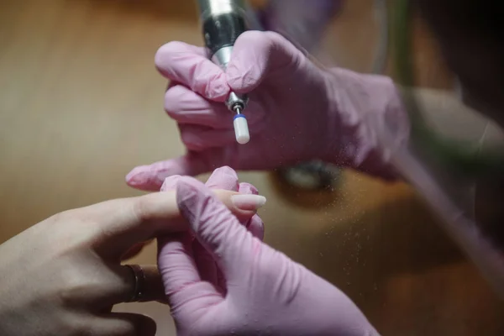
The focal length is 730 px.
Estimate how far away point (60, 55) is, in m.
0.494
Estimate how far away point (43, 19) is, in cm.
50.9
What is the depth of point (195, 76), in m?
0.399
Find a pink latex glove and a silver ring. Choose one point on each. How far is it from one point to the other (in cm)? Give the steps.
Pink latex glove: pixel (272, 112), depth ~ 41.7 cm
Silver ring: pixel (137, 283), depth ~ 33.0 cm
Gap across the image ~ 10.5 cm
Depth gap = 41.7 - 33.0 = 8.7 cm
Straight-line distance = sqrt(gap across the image**2 + depth gap**2) = sqrt(10.5**2 + 8.7**2) = 13.6 cm
